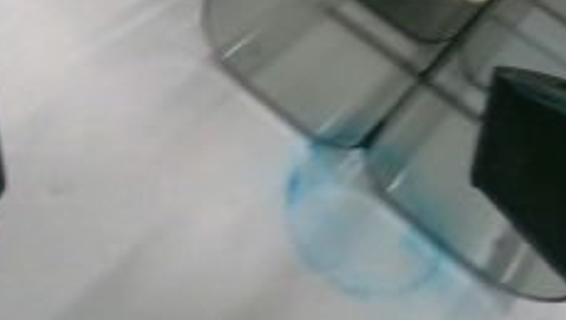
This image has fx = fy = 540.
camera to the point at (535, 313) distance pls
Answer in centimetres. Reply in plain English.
The camera is separated from the point at (535, 313) by 15.4 centimetres.
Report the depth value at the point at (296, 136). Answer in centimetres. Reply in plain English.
In camera coordinates, the point at (296, 136) has a depth of 16.0 centimetres.
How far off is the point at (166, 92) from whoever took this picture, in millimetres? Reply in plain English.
The depth of the point at (166, 92) is 155 millimetres.
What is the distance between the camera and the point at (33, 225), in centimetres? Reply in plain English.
In this image, the depth of the point at (33, 225) is roughly 12.6 centimetres.
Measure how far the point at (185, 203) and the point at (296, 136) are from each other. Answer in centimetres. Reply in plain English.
Straight-line distance, the point at (185, 203) to the point at (296, 136): 4.0 centimetres.
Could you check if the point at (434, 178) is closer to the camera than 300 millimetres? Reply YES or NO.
YES
